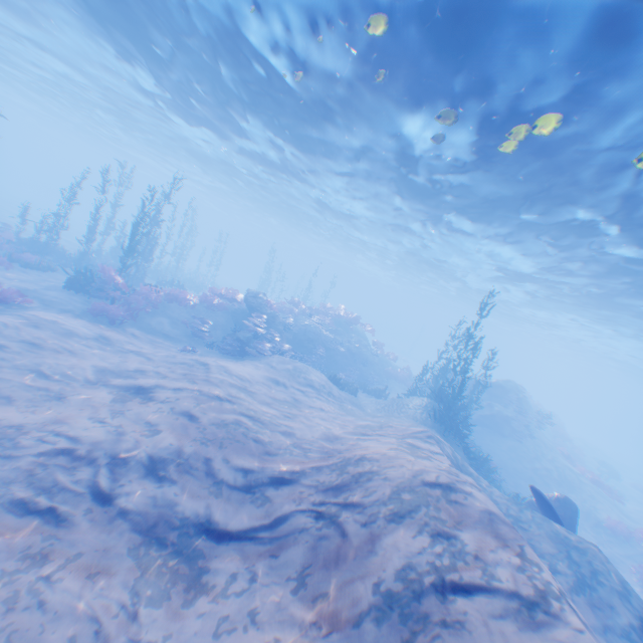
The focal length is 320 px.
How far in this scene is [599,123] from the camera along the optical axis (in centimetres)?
887

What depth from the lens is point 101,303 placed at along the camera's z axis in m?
15.2

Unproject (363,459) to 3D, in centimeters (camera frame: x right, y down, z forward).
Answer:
(95, 315, 732)

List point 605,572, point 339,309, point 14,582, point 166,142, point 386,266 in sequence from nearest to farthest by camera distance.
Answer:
1. point 14,582
2. point 605,572
3. point 339,309
4. point 166,142
5. point 386,266

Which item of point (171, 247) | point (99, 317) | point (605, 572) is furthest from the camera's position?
point (171, 247)

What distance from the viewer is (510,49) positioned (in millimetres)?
7906

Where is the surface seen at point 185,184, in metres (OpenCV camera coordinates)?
(-24.15, -24.33, 57.03)

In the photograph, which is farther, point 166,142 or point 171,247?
point 171,247

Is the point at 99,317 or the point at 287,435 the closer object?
the point at 287,435

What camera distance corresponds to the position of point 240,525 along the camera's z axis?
5777 mm

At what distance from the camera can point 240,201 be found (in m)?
49.3

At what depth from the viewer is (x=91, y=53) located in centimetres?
1888

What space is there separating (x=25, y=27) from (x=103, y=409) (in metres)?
26.0

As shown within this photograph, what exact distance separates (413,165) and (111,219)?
23623 millimetres

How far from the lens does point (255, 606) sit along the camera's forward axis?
4.47 metres

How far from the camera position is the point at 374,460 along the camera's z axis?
23.4 feet

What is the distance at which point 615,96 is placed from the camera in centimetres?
795

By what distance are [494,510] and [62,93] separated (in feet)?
150

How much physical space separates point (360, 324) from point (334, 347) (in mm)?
6082

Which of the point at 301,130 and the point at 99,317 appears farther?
the point at 301,130

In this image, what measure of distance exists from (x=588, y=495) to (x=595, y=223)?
17302mm

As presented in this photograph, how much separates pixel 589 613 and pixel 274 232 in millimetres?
72037

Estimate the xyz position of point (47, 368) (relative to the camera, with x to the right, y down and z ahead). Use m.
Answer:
(-8.01, 1.37, 9.41)
